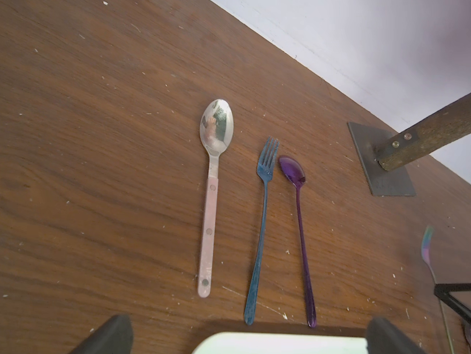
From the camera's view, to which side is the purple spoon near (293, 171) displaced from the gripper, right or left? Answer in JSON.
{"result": "right"}
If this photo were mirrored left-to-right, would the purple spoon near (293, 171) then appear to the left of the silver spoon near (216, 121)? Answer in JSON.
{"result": "yes"}
